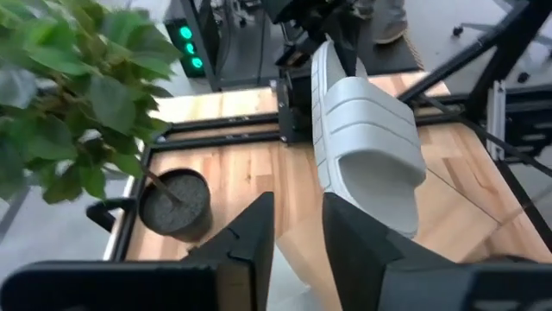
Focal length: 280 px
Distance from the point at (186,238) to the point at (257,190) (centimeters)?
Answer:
Roughly 16.6 cm in a straight line.
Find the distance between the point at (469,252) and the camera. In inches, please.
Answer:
16.9 in, roughly.
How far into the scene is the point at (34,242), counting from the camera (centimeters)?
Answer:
About 155.3 cm from the camera.
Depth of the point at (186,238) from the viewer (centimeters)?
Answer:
48.5 cm.
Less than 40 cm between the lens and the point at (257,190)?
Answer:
No.
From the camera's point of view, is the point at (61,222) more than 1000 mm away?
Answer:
Yes.
